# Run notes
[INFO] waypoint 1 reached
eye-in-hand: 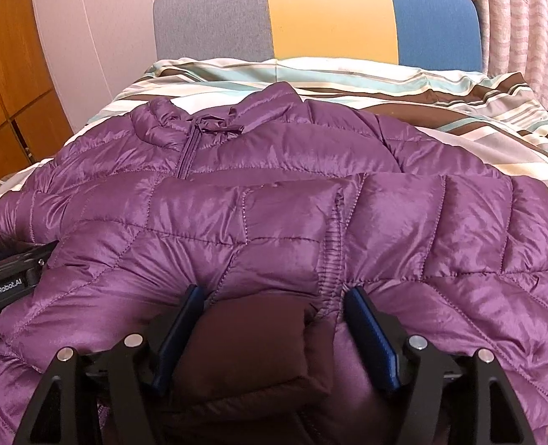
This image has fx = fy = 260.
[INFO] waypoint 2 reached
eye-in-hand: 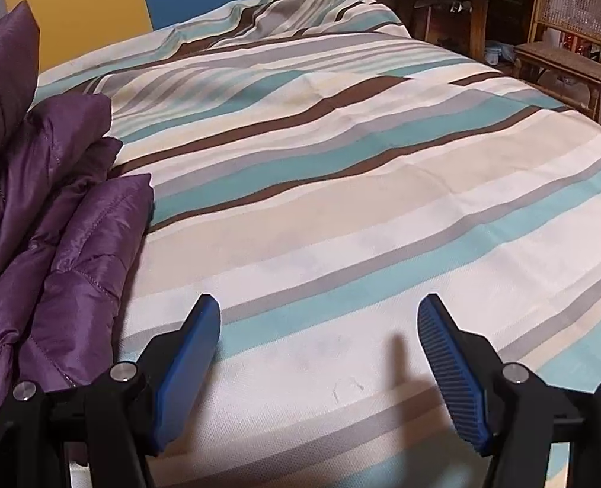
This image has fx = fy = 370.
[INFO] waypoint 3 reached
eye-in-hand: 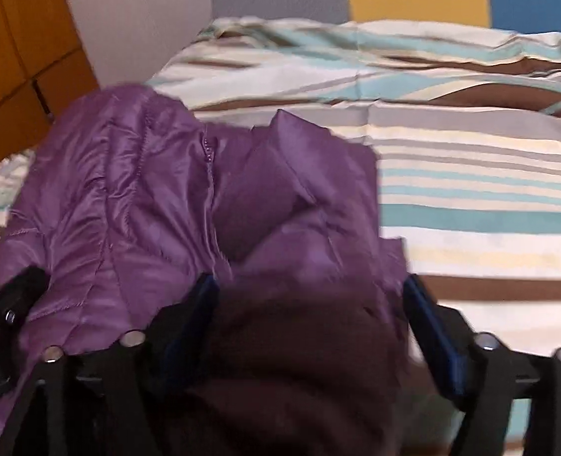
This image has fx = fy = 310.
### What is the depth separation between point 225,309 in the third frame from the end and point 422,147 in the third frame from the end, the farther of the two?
About 6.5 cm

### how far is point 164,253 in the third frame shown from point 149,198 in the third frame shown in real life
About 2.7 cm

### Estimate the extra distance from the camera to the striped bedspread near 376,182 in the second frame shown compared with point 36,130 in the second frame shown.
About 6.6 cm

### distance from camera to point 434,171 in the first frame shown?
About 14.8 cm

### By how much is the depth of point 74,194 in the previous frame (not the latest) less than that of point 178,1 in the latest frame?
76.8 cm

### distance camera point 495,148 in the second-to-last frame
About 23.1 cm

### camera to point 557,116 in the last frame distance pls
About 19.3 cm

